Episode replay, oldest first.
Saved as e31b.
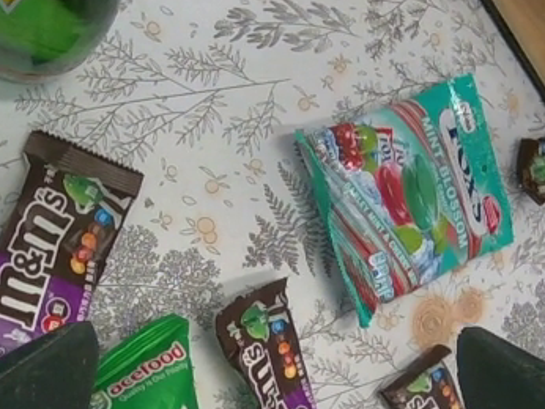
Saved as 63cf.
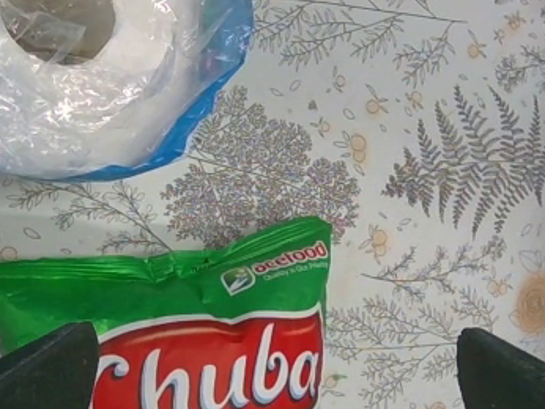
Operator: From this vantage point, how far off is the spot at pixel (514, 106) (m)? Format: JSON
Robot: {"result_m": 0.429}
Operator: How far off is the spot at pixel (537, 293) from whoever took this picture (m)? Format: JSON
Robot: {"result_m": 0.449}
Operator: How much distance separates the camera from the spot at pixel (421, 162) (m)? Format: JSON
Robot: {"result_m": 0.396}
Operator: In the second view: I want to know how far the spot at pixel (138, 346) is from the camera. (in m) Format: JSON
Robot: {"result_m": 0.247}
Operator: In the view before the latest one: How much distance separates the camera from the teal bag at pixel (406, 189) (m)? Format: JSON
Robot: {"result_m": 0.419}
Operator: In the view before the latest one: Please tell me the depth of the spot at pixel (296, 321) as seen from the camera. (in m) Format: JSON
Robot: {"result_m": 0.397}
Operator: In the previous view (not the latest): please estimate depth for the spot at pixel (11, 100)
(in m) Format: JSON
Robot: {"result_m": 0.326}
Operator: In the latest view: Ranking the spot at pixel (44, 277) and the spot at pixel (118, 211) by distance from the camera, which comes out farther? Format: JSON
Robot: {"result": "spot at pixel (118, 211)"}
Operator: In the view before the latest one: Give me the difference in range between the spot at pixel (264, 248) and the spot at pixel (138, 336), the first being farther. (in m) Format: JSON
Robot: {"result_m": 0.069}
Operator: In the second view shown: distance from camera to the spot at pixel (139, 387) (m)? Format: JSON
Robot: {"result_m": 0.243}
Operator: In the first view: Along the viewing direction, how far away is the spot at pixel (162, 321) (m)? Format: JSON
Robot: {"result_m": 0.329}
